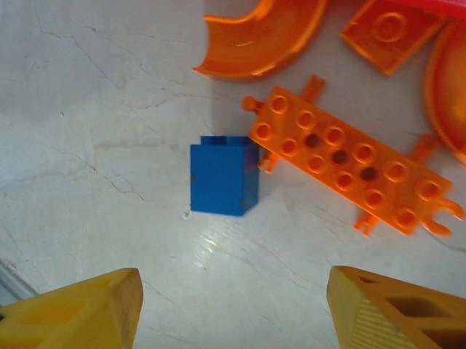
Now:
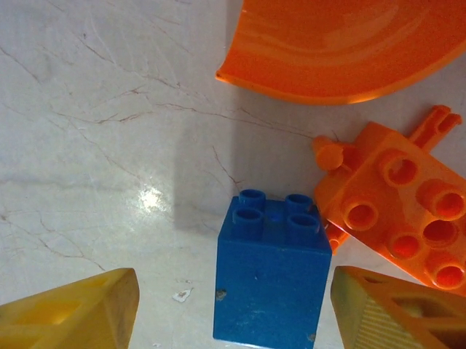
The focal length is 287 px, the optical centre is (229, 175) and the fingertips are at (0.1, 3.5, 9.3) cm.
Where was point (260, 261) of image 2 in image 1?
[210, 156]
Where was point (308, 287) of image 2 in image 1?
[234, 169]
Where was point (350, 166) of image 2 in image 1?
[260, 108]
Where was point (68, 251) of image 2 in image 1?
[125, 188]
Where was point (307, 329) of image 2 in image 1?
[237, 197]
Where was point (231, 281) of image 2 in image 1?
[197, 170]
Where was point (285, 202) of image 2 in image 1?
[234, 137]
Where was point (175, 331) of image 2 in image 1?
[183, 243]
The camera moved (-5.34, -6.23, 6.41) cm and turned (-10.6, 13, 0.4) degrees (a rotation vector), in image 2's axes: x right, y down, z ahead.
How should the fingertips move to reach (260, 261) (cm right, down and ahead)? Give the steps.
In image 1: (210, 156)
Lens distortion: small
Without the rotation = (210, 156) rotated by (10.6, -13, -0.4) degrees = (140, 99)
Shift in y = 99 - 261 = -162 px
Pixels from centre = 99 - 175 = -76 px
Depth = (focal length * move down - pixels from centre * move ahead) / shift = (287 * (-6.23) - (-76) * 6.41) / (-162) = (-1788.01 - (-487.16)) / (-162) = -1300.85 / (-162) = 8.0 cm
Right of the camera = (x - centre x) * depth / focal length = (260 - 229) * 8.0 / 287 = 0.9 cm
Down from the camera = (y - centre y) * depth / focal length = (261 - 175) * 8.0 / 287 = 2.4 cm
Offset = (right, down, depth) - fingertips = (0.9, 2.4, 8.0) - (0.1, 3.5, 9.3) = (0.8, -1.1, -1.3) cm
Between the fingers? maybe
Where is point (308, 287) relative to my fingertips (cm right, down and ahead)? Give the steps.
In image 1: (234, 169)
Lens distortion: small
Without the rotation = (234, 169) rotated by (10.6, -13, -0.4) degrees = (167, 114)
Shift in y = 114 - 287 = -173 px
Pixels from centre = 114 - 175 = -61 px
Depth = (focal length * move down - pixels from centre * move ahead) / shift = (287 * (-6.23) - (-61) * 6.41) / (-173) = (-1788.01 - (-391.01)) / (-173) = -1397 / (-173) = 8.1 cm
Right of the camera = (x - centre x) * depth / focal length = (308 - 229) * 8.1 / 287 = 2.2 cm
Down from the camera = (y - centre y) * depth / focal length = (287 - 175) * 8.1 / 287 = 3.2 cm
Offset = (right, down, depth) - fingertips = (2.2, 3.2, 8.1) - (0.1, 3.5, 9.3) = (2.1, -0.3, -1.2) cm
Between the fingers? maybe
